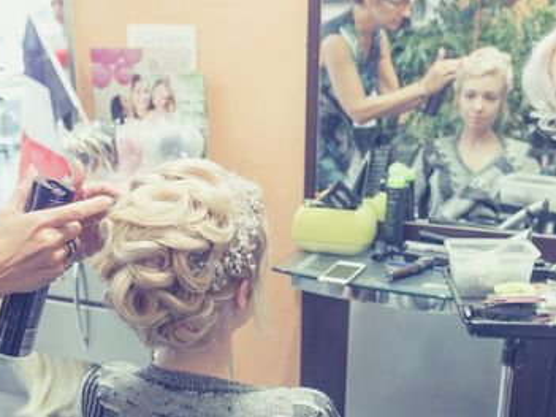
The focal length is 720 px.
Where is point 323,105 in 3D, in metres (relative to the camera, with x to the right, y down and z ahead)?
(0.11, -0.26, 1.88)

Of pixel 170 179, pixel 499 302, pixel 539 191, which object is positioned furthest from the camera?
pixel 539 191

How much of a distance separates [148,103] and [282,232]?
53cm

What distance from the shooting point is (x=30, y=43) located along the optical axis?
197 centimetres

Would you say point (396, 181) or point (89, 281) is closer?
point (396, 181)

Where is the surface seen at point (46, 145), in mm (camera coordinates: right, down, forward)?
(-648, -177, 2006)

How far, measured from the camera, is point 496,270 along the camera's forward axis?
138cm

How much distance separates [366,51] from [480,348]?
817 mm

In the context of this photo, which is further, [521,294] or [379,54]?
[379,54]

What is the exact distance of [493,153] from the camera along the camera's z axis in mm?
1747

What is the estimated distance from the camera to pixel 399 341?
1.99m

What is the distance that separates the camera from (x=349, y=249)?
1.72m

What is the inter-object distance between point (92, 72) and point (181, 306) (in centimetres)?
136

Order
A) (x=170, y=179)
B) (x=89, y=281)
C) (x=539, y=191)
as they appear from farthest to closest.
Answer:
(x=89, y=281)
(x=539, y=191)
(x=170, y=179)

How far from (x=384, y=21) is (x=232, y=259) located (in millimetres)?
1004

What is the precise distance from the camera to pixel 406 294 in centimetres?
148

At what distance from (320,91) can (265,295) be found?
92 centimetres

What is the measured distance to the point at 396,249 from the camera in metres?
1.73

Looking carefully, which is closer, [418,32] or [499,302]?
[499,302]

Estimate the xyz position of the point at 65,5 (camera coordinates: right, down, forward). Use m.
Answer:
(-0.62, -0.59, 2.11)

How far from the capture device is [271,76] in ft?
6.37

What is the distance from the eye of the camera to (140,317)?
0.96 meters

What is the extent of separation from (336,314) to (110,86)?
925mm
